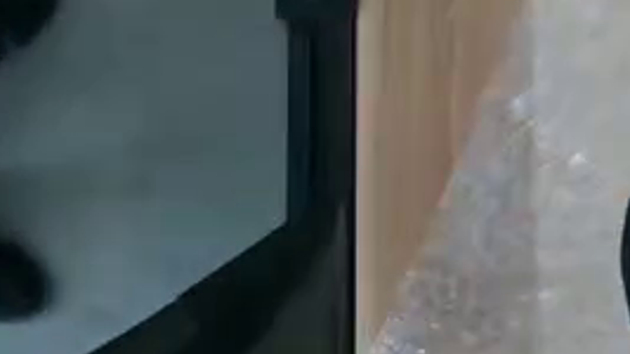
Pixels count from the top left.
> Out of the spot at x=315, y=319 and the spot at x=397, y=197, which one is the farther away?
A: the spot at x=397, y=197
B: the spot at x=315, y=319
A
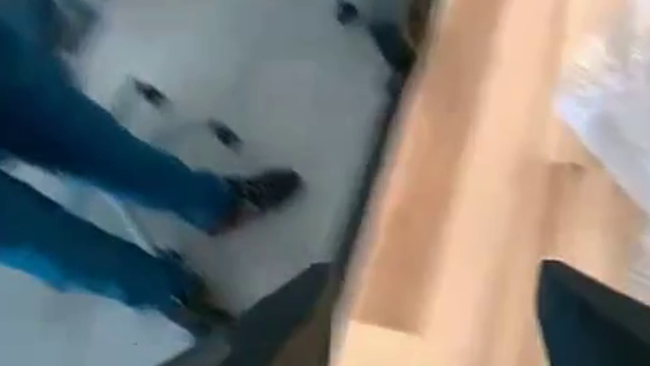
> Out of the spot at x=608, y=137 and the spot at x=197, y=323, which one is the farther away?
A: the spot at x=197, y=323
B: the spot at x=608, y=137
A
